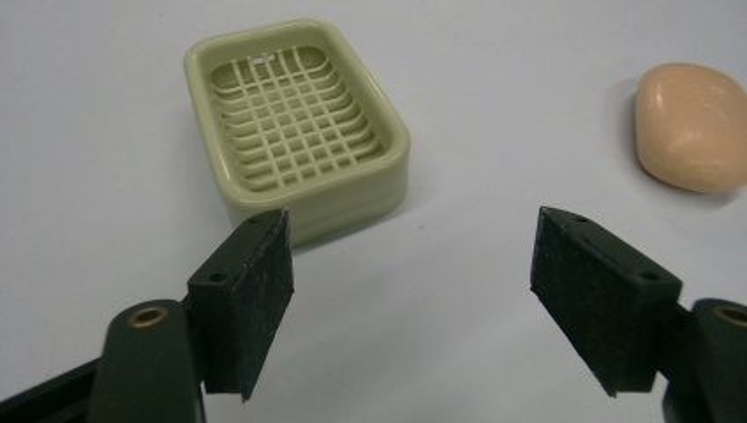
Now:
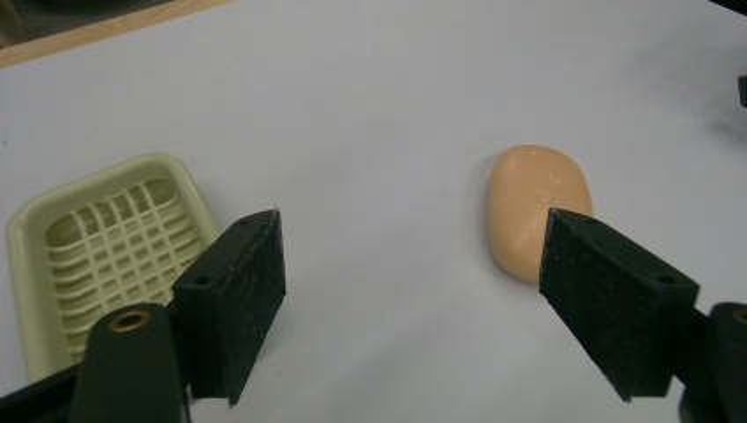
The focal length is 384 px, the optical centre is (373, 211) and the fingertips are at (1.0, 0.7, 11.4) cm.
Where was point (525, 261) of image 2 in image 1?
[684, 161]
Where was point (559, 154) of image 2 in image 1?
[714, 70]
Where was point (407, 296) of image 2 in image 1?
[549, 184]
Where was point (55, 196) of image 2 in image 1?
[222, 42]
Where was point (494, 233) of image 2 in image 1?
[645, 136]
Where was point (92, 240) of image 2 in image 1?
[249, 89]
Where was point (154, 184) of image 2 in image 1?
[304, 50]
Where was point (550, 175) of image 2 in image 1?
[712, 86]
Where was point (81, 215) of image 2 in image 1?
[239, 68]
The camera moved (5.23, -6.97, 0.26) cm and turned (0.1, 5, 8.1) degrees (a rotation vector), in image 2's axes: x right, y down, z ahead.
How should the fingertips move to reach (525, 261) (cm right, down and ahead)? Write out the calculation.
Same point in image 1: (684, 161)
Lens distortion: small
Without the rotation = (684, 161) rotated by (-0.1, -5, -8.1) degrees = (623, 126)
Parallax in y = 126 - 261 = -135 px
Pixels from centre = 126 - 211 = -85 px
Depth = (focal length * move down - pixels from centre * move ahead) / parallax = (384 * (-6.97) - (-85) * 0.26) / (-135) = (-2676.48 - (-22.1)) / (-135) = -2654.38 / (-135) = 19.7 cm
Right of the camera = (x - centre x) * depth / focal length = (525 - 373) * 19.7 / 384 = 7.8 cm
Down from the camera = (y - centre y) * depth / focal length = (261 - 211) * 19.7 / 384 = 2.6 cm
Offset = (right, down, depth) - fingertips = (7.8, 2.6, 19.7) - (1.0, 0.7, 11.4) = (6.8, 1.9, 8.3) cm
Is that point where the fingertips would close? no
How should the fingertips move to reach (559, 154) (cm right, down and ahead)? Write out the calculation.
Same point in image 1: (714, 70)
Lens distortion: small
Without the rotation = (714, 70) rotated by (-0.1, -5, -8.1) degrees = (637, 39)
Parallax in y = 39 - 154 = -115 px
Pixels from centre = 39 - 211 = -172 px
Depth = (focal length * move down - pixels from centre * move ahead) / parallax = (384 * (-6.97) - (-172) * 0.26) / (-115) = (-2676.48 - (-44.72)) / (-115) = -2631.76 / (-115) = 22.9 cm
Right of the camera = (x - centre x) * depth / focal length = (559 - 373) * 22.9 / 384 = 11.1 cm
Down from the camera = (y - centre y) * depth / focal length = (154 - 211) * 22.9 / 384 = -3.4 cm
Offset = (right, down, depth) - fingertips = (11.1, -3.4, 22.9) - (1.0, 0.7, 11.4) = (10.1, -4.1, 11.5) cm
Is that point where the fingertips would close? no
